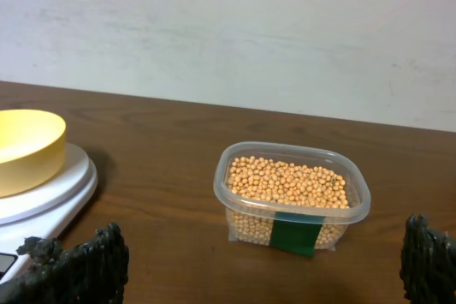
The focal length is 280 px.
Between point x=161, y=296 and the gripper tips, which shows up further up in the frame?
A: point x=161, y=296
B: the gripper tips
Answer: B
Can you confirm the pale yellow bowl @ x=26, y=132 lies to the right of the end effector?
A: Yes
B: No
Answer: B
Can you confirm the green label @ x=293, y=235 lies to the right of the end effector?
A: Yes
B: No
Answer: A
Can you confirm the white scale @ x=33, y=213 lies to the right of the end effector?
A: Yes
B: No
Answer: B
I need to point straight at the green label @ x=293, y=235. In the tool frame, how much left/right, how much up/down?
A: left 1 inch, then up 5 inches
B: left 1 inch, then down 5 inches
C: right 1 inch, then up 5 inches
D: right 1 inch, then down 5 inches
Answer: D
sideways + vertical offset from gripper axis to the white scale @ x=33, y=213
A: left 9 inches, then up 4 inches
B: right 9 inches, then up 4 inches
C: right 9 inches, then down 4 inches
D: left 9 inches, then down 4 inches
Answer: D
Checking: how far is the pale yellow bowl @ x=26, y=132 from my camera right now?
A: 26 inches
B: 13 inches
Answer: B
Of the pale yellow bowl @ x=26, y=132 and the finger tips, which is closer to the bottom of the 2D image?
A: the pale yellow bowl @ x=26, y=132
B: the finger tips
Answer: B
